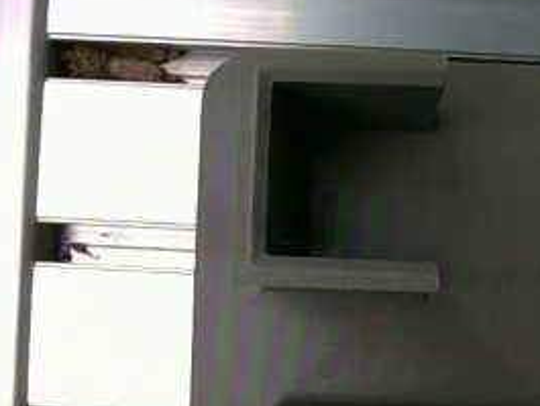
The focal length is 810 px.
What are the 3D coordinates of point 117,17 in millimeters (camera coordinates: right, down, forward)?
(-32, -40, 184)

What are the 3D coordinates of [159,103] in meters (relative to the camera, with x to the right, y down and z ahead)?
(-0.023, -0.021, 0.180)

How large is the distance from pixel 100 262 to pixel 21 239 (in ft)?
0.057

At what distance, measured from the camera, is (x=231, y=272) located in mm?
168

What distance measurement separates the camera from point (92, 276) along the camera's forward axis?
179 millimetres

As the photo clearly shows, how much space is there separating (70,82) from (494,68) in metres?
0.091

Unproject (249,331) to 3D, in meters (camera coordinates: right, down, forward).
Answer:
(-0.004, 0.026, 0.166)

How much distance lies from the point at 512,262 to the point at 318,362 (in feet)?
0.146

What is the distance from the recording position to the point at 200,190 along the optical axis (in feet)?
0.565

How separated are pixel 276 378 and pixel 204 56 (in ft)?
0.234

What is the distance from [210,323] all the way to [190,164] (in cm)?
3.5

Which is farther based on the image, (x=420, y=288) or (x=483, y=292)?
(x=483, y=292)

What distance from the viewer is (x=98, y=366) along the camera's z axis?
0.177 metres

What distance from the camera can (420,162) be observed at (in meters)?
0.166

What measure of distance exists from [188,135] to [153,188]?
1.4 cm

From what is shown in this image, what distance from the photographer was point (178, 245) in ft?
0.588

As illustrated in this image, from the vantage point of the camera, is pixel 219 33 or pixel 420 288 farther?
pixel 219 33

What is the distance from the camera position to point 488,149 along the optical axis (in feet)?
0.538

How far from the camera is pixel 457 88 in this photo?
0.166 m

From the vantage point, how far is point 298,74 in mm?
133
